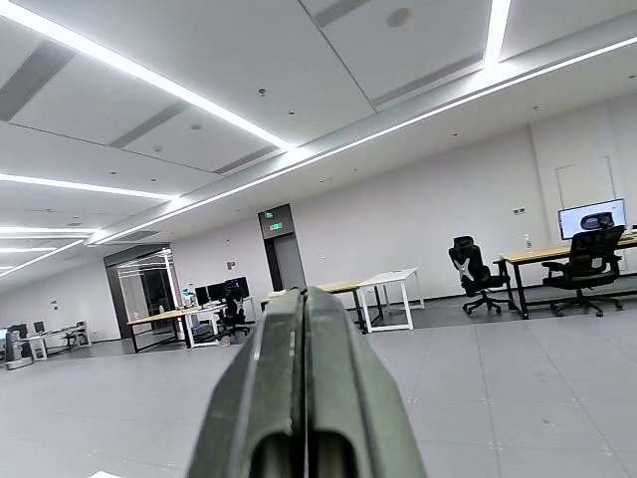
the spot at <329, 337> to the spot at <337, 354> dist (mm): 4
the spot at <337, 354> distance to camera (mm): 63
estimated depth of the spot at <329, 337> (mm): 66
